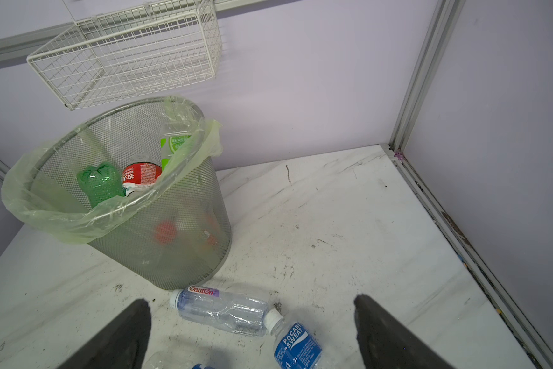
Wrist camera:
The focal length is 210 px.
Would the green bottle at (99, 180) have to move leftward in the picture to reach its centre?
a. yes b. no
Answer: b
Looking at the front of a transparency of this image, is the green bottle at (99, 180) on the right or left of the cropped Pocari Sweat bottle at (304, 364)?
a. right b. left
Answer: b
Which word, right or left, makes 'the cropped Pocari Sweat bottle at (304, 364) is not to the ___ of the gripper' false from the camera's view?
a. left b. right
Answer: b
